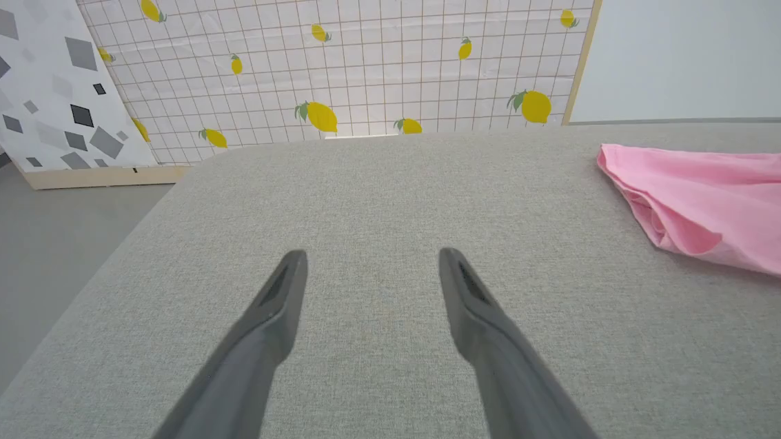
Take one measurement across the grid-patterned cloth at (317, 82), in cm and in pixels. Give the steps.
True size ≈ 124.0 cm
Endpoints: (115, 82), (572, 82)
Size in pixels = 572 - 115 = 457 px
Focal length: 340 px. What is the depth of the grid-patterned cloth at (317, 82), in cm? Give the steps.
Depth = focal length · true size / size in pixels = 340 · 124.0 / 457 = 92.3 cm
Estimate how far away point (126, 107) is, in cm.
97.0
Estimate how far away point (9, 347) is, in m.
0.710
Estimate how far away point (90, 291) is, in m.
0.307
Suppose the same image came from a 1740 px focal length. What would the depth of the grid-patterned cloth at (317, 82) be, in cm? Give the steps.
Depth = focal length · true size / size in pixels = 1740 · 124.0 / 457 = 472.1 cm
